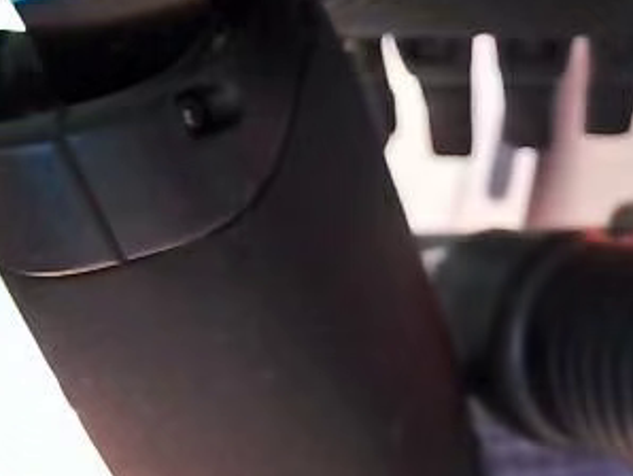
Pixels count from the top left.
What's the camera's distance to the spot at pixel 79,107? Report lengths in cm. 6.8 cm
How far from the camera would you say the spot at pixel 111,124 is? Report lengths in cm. 6.7 cm
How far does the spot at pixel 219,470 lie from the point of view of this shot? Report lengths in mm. 85 mm
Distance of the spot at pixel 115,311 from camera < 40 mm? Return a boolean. False
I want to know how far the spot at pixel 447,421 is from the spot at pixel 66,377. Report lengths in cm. 4.9 cm
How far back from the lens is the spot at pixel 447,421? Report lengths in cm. 9.1 cm
